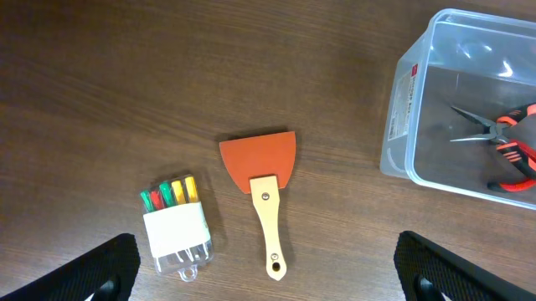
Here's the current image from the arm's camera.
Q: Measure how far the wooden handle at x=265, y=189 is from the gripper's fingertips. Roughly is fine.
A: 10 inches.
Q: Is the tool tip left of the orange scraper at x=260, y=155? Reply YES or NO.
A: NO.
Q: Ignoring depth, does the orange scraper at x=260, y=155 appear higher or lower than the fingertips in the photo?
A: Higher.
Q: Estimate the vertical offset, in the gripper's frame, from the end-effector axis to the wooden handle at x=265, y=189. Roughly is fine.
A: Down: 5 inches.
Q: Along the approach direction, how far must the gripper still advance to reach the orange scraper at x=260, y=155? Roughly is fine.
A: 9 inches.
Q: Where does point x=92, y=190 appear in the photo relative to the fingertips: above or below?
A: Above.
